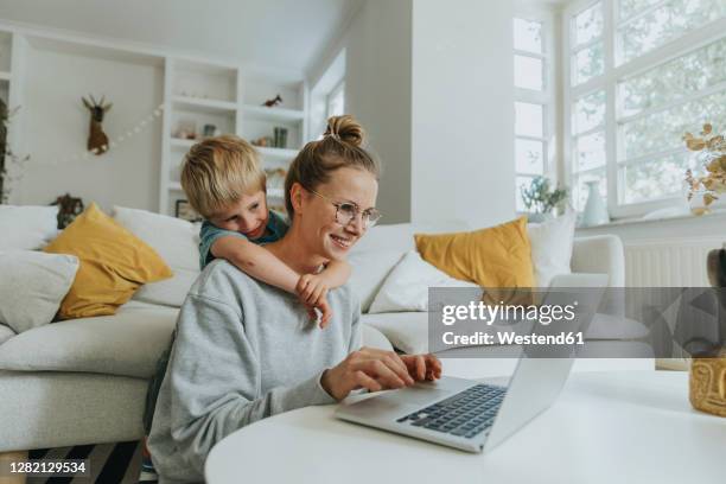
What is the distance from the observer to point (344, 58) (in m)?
4.99

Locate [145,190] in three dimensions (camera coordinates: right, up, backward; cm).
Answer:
(-231, 55, -537)

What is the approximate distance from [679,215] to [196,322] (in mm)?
3087

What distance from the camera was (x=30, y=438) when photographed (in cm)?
131

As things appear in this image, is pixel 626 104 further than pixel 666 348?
Yes

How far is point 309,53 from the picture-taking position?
17.8ft

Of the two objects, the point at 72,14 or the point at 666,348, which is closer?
the point at 666,348

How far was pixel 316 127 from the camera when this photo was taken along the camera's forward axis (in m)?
5.96

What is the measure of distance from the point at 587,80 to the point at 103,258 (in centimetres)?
392

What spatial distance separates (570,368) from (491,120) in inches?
133

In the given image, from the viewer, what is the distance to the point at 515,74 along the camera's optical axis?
4.51 metres

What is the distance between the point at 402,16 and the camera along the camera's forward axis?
3.78 meters

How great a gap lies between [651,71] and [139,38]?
4.64 m

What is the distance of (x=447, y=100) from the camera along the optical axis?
3715mm

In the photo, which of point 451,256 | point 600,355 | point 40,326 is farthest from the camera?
point 451,256

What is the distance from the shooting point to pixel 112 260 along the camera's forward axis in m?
1.90

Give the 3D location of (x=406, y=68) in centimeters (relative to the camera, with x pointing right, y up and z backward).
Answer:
(32, 127, -370)

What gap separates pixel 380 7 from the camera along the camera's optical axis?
4.14 m

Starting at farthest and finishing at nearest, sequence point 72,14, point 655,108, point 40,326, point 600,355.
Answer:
point 72,14, point 655,108, point 600,355, point 40,326

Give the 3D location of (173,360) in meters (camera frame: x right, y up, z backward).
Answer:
(-0.28, -0.17, -0.73)

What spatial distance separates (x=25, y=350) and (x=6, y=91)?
4788mm

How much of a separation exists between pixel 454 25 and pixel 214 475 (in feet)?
12.8

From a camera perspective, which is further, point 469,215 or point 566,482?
point 469,215
